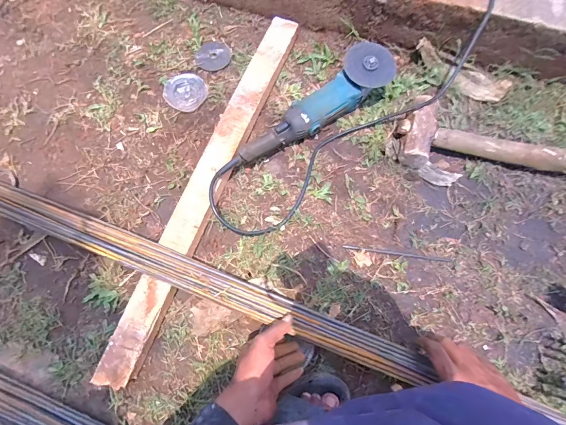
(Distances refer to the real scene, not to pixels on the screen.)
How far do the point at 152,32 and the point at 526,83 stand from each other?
795mm

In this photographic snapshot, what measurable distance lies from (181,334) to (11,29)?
0.779 meters

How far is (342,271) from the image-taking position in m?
0.577

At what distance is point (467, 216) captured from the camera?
24.02 inches

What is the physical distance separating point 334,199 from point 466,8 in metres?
0.416

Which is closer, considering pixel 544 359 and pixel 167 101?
pixel 544 359

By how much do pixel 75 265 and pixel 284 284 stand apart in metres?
0.379

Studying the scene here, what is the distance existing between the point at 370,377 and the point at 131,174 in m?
0.568

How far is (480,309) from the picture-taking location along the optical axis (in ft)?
1.844

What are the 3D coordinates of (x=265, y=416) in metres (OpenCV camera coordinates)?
(-0.022, 0.240, 0.378)

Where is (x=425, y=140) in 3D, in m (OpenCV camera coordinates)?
(0.259, -0.131, 0.604)

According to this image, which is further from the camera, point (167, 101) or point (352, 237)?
point (167, 101)

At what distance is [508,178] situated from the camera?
63.5 centimetres

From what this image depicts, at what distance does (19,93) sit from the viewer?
66.7cm

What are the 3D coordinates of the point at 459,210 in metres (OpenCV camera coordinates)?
(0.326, -0.004, 0.614)

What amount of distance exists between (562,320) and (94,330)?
2.601 ft

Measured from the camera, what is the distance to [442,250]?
1.926 ft

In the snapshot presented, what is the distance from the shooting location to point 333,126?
26.21 inches

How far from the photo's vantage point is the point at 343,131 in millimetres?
663

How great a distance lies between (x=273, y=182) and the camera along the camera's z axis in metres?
0.623
